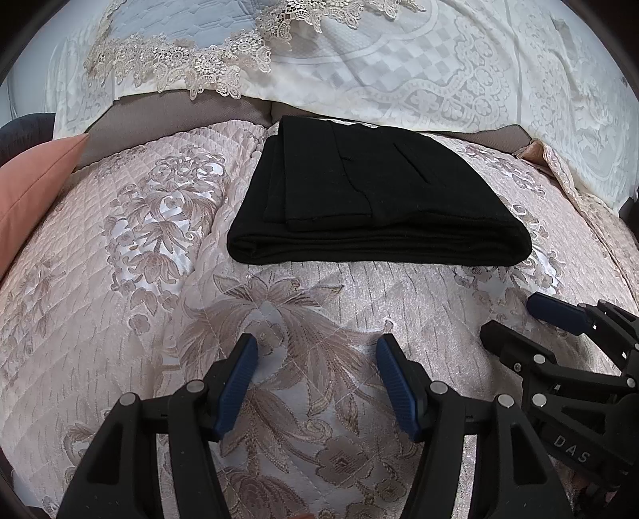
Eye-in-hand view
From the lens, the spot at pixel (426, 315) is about 12.9 cm away.
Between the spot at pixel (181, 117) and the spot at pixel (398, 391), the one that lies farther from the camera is the spot at pixel (181, 117).
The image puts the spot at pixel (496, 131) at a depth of 31.0 cm.
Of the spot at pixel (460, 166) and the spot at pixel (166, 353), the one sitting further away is the spot at pixel (460, 166).
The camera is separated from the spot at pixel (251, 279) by 15.0 cm.
